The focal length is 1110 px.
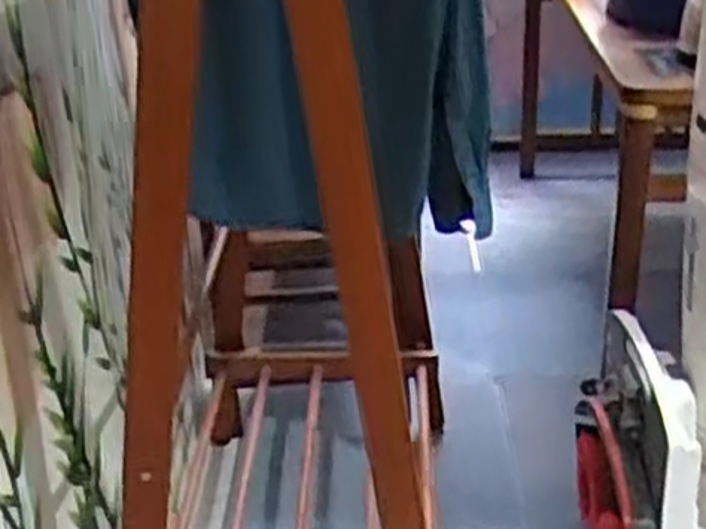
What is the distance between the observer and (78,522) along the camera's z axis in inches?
54.59

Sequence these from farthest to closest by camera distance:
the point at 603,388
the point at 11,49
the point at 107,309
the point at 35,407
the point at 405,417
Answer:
the point at 405,417, the point at 603,388, the point at 107,309, the point at 35,407, the point at 11,49

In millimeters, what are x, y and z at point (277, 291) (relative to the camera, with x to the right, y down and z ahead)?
(-175, 63, 2606)

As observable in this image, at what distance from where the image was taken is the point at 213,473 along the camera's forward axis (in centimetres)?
213.5

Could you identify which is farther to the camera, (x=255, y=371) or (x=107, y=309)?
(x=255, y=371)

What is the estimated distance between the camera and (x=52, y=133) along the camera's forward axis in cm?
126.6

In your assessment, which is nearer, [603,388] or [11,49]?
[11,49]

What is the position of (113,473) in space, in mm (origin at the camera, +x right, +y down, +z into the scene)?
(-312, 273, 1466)

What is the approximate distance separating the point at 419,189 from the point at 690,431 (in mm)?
539

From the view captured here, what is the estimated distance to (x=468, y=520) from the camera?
6.385ft

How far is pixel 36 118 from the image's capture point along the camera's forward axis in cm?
123.6

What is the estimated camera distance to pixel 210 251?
1.864 metres

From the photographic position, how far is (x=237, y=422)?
2.198 m

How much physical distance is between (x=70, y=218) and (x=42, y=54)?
0.682ft

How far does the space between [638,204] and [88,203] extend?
991mm

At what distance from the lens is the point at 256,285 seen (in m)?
2.545

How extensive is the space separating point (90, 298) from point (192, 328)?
0.489 metres

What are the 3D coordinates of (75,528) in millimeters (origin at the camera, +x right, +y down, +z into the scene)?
(-339, 323, 1374)

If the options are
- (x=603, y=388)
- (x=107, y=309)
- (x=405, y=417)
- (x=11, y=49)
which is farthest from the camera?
(x=405, y=417)

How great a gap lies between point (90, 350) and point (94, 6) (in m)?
0.431

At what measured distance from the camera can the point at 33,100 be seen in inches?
48.39

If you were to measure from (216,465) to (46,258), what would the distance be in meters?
0.937

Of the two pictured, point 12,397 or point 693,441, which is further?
point 693,441
